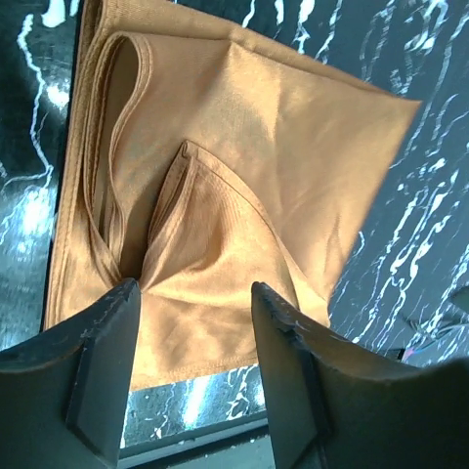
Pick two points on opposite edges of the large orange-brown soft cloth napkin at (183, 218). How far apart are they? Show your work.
True size ≈ 18.6 cm
Endpoints: (141, 323), (259, 35)
Size in the image = √((259 - 141)² + (323 - 35)²) = 311 px
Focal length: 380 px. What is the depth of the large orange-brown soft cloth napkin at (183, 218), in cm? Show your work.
Distance from the camera = focal length · true size / size in the image = 380 · 18.6 / 311 = 22.7 cm
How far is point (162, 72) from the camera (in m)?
0.172
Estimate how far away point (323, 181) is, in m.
0.284
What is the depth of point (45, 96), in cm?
16.5
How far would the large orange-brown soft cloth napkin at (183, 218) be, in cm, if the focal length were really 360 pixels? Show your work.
Distance from the camera = focal length · true size / size in the image = 360 · 18.6 / 311 = 21.5 cm
